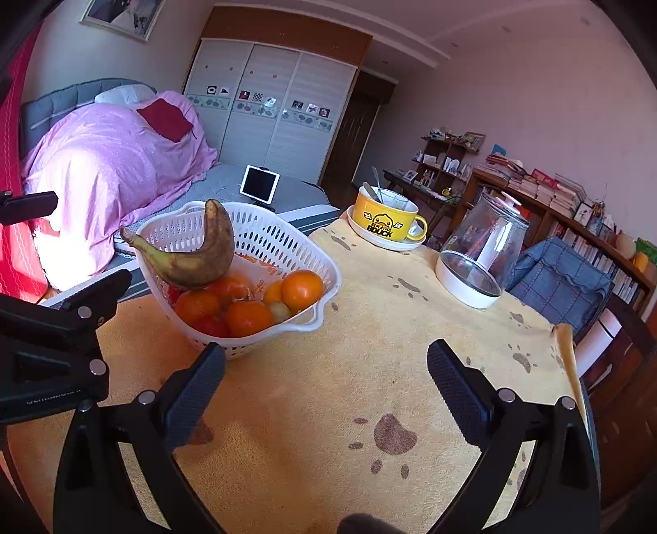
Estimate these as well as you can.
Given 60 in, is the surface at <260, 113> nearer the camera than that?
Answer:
no
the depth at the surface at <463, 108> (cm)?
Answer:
212.1
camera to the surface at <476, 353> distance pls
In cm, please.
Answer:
30.0
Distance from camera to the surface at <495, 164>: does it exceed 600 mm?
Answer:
yes
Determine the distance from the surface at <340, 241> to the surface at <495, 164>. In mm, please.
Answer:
1724
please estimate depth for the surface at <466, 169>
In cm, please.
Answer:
200.7
